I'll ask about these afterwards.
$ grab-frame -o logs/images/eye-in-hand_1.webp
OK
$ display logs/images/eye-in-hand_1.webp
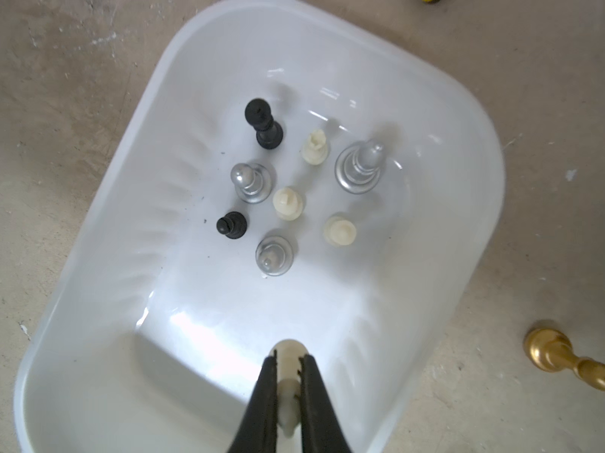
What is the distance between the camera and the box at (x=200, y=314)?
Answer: 17.6 centimetres
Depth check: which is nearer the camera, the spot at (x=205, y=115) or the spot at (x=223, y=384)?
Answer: the spot at (x=205, y=115)
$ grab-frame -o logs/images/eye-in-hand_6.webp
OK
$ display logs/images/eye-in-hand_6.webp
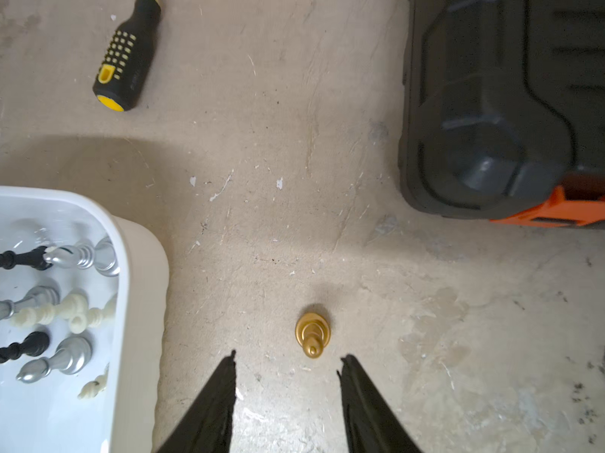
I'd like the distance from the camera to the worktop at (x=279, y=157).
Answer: 20.4 centimetres
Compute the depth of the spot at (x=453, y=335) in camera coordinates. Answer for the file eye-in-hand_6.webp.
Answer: 18.9 centimetres
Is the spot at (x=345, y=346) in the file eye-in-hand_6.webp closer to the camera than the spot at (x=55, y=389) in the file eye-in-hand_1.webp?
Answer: no
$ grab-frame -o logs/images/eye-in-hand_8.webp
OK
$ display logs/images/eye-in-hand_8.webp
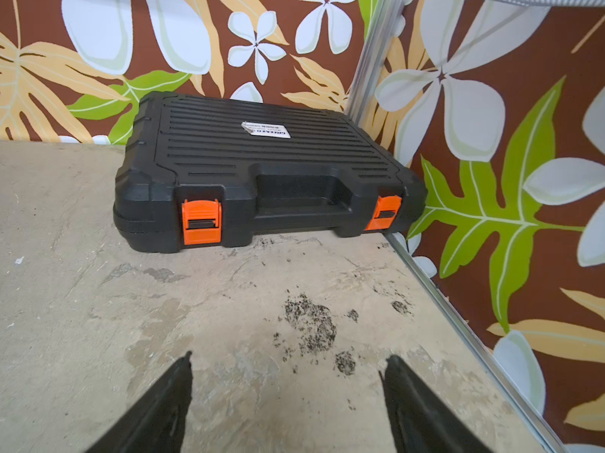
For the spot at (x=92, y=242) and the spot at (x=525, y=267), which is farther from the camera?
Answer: the spot at (x=525, y=267)
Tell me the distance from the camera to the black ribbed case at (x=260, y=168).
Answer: 28.1 centimetres
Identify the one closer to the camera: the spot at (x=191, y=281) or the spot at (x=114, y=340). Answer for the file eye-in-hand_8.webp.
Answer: the spot at (x=114, y=340)
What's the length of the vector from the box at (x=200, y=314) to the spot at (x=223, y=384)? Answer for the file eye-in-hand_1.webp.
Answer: 4.9 centimetres
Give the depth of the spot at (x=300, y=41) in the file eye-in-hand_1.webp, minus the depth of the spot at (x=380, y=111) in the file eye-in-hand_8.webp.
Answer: -37.5 centimetres
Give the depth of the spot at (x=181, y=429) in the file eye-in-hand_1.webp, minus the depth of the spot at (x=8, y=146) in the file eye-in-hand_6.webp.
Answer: -4.4 centimetres
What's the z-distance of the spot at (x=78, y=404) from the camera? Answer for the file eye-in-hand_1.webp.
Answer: 13.6 centimetres
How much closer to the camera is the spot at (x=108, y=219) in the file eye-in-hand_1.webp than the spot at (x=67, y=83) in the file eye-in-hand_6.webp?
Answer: 9.4 centimetres
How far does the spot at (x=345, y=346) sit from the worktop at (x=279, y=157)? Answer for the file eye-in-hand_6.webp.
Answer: 14.4 centimetres
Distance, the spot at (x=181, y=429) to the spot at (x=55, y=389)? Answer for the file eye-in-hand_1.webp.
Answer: 7.7 centimetres
